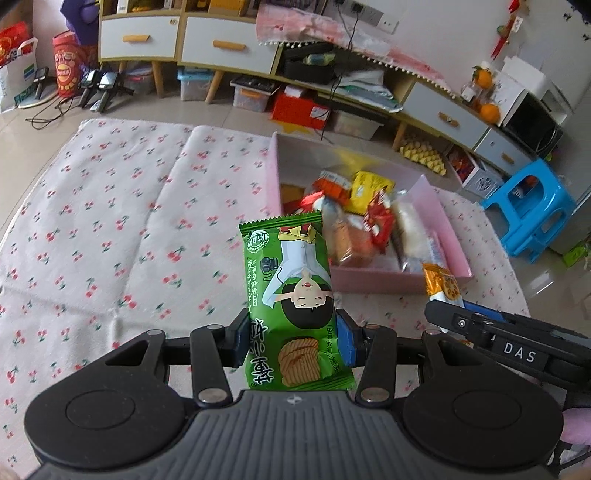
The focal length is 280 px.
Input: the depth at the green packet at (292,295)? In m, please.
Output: around 0.14 metres
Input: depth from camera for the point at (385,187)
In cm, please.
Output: around 35 centimetres
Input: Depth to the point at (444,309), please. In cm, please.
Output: around 17 centimetres
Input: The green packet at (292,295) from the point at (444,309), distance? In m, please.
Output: around 0.11 metres
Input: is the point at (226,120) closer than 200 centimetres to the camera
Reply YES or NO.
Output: YES
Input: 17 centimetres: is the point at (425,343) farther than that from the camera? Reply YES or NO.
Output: NO
